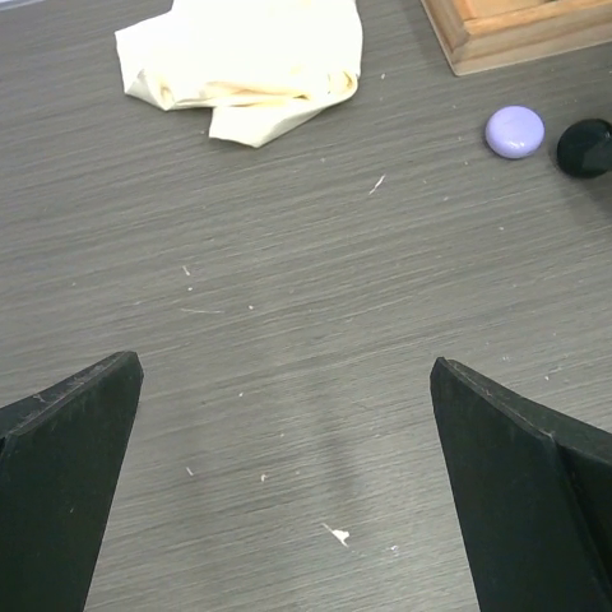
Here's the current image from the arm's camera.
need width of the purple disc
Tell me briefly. I'd say 4.9 centimetres.
